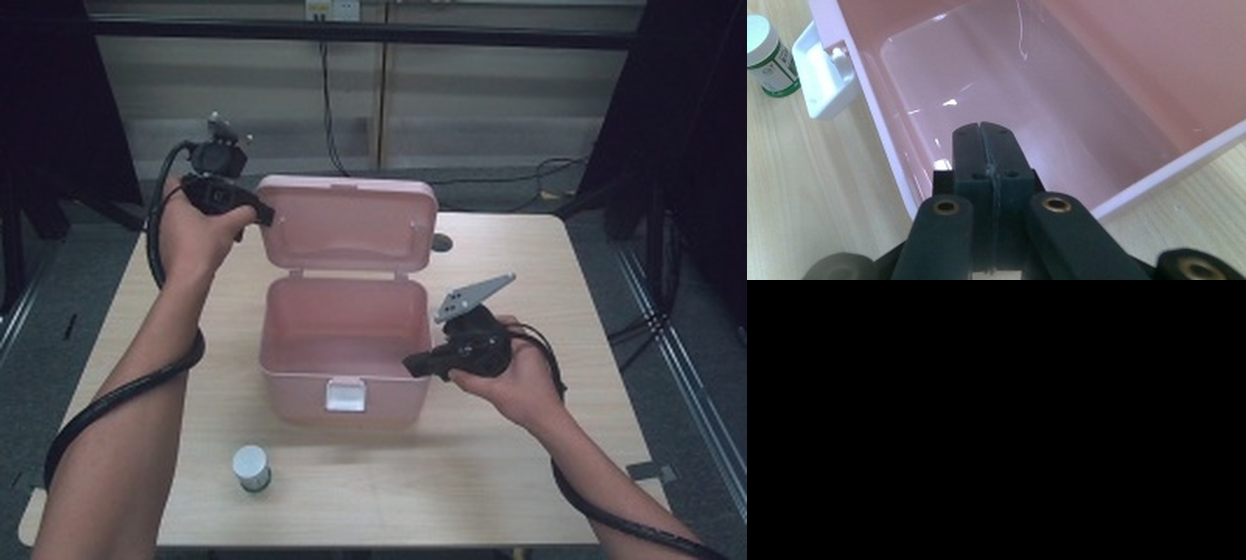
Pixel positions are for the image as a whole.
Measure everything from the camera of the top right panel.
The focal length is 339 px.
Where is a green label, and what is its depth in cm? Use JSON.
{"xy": [770, 72], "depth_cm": 26.0}
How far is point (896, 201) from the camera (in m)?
0.23
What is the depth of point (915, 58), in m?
0.27
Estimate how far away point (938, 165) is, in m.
0.23
